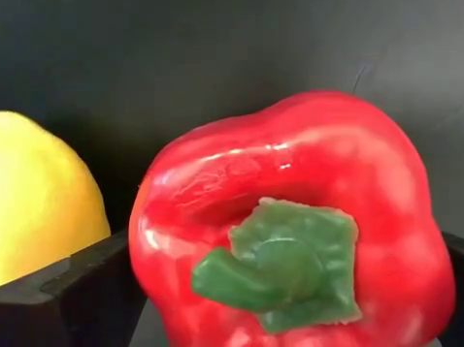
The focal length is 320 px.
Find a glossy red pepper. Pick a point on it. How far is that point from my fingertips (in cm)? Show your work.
Where the fingertips would meet: at (279, 231), depth ≈ 11.0 cm
Glossy red pepper: at (291, 226), depth ≈ 6.8 cm
Forward = object depth - fingertip depth = 6.8 - 11.0 = -4.2 cm
Right of the fingertips ≈ -0.1 cm
Down from the fingertips ≈ -0.8 cm
Straight-line distance = √(forward² + right² + down²) = √((-4.2)² + (-0.1)² + (-0.8)²) = 4.3 cm
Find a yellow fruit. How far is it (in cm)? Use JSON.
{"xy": [4, 196], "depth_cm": 9.0}
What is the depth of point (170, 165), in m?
0.072
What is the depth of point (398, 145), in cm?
6.8
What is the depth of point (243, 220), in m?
0.072
